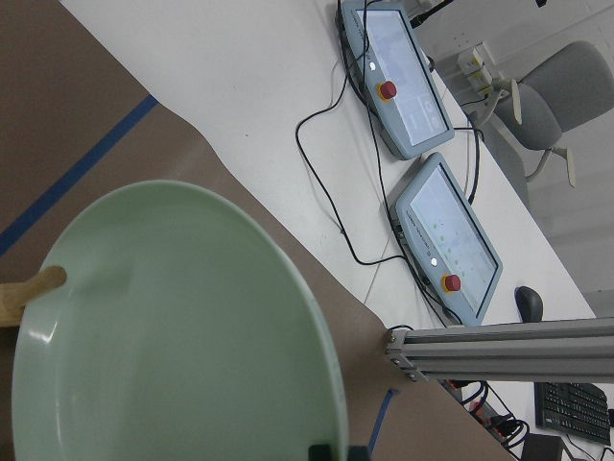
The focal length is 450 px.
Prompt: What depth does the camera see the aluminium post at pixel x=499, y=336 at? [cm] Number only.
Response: 43.5

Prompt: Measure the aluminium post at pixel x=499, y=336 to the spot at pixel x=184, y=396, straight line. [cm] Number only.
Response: 33.4

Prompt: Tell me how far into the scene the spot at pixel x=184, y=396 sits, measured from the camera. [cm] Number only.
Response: 21.0

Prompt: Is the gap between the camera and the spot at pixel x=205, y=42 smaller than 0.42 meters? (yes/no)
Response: no

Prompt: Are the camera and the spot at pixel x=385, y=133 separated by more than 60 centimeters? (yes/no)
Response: yes

